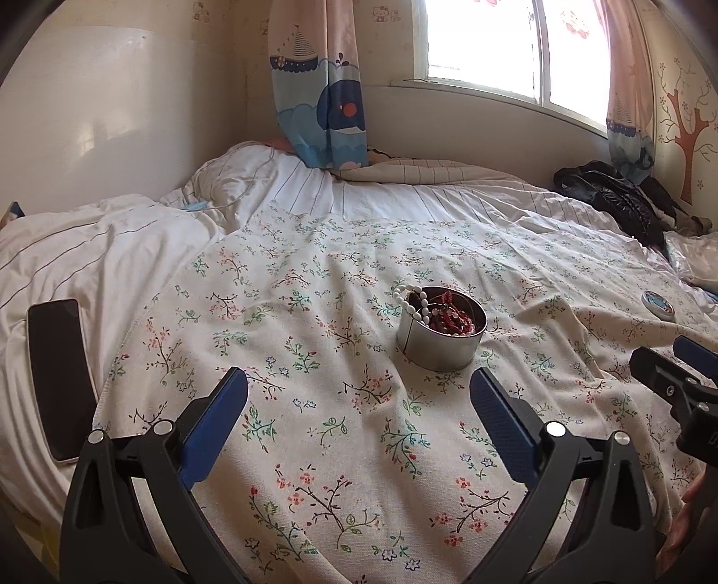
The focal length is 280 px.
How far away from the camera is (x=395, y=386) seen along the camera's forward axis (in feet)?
0.774

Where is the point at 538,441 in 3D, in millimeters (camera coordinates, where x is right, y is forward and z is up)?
(52, 58, -43)

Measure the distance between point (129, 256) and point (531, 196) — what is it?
1074mm

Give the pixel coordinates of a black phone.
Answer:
(60, 377)

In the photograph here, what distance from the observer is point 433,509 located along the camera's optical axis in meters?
0.134

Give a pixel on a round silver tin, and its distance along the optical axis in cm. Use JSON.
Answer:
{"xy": [441, 339], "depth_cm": 26.2}

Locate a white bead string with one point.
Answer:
(410,299)

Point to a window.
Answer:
(515, 49)

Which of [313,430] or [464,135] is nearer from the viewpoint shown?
[313,430]

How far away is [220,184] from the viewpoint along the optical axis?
25.84 inches

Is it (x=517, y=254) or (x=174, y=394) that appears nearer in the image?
(x=174, y=394)

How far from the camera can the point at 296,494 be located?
0.511 feet

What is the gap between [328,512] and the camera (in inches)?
5.63

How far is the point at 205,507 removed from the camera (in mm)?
121

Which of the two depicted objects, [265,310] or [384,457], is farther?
[265,310]

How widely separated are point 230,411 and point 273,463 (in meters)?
0.113

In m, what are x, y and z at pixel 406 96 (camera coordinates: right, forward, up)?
(0.208, 0.941, 0.825)

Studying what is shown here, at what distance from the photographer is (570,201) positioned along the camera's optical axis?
732 millimetres

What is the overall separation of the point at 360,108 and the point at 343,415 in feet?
3.414

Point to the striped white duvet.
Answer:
[112,251]

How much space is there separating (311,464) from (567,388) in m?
0.279

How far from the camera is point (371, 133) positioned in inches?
40.87

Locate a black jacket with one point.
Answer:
[619, 197]
